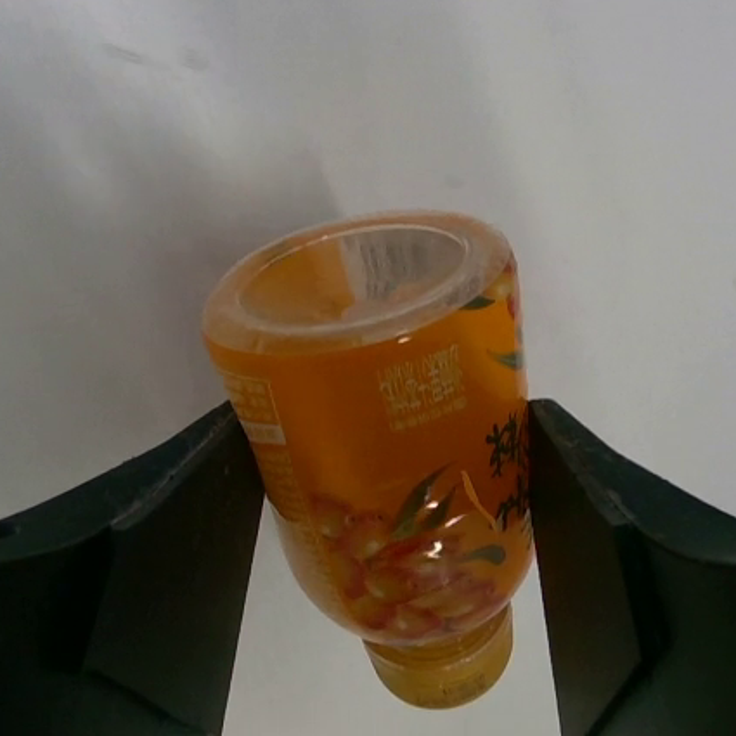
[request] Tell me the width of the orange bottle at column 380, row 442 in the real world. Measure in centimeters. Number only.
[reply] 5.1
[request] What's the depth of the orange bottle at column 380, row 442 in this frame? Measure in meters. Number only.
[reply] 0.113
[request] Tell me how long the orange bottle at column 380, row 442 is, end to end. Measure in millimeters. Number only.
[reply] 109
